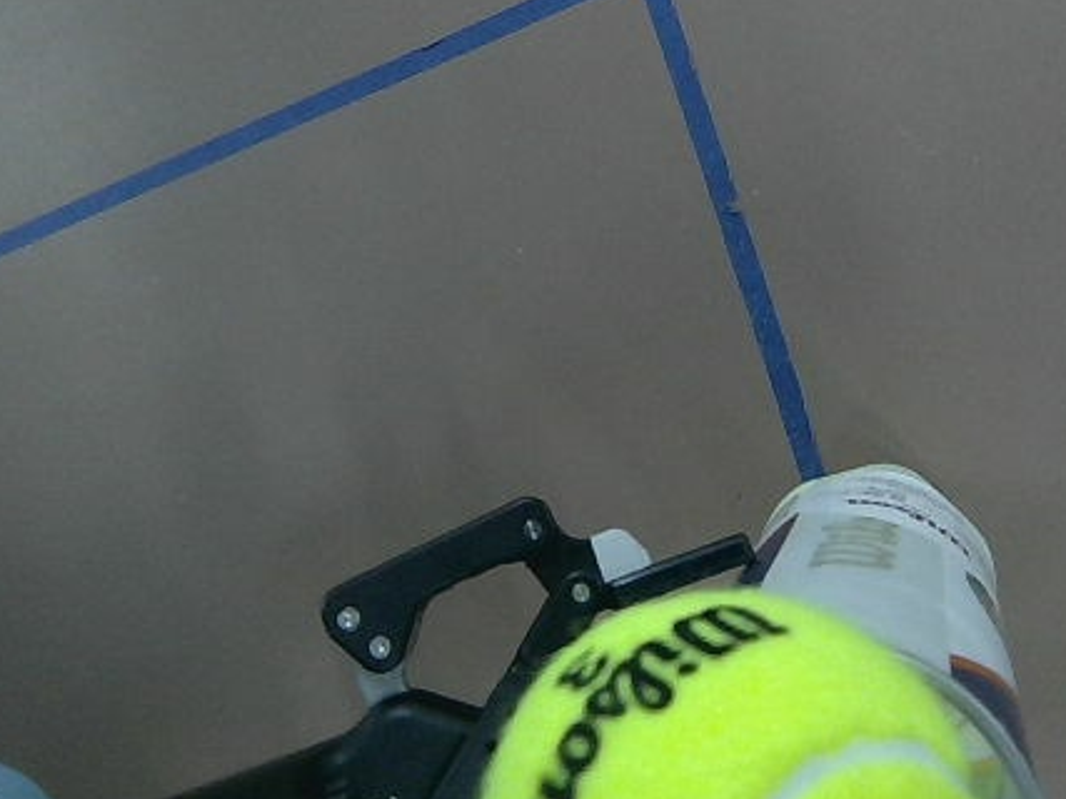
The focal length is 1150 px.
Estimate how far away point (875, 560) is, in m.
0.258
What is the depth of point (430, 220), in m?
0.464
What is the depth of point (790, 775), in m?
0.136
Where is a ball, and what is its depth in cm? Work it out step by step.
Location: (725, 717)
Edge pixels: (513, 716), (947, 716)
Apparent span = 947 - 513 = 434 px
Physical span ≈ 5.8 cm
Distance = focal length * physical span / apparent span = 1150 * 5.8 / 434 = 15.4 cm
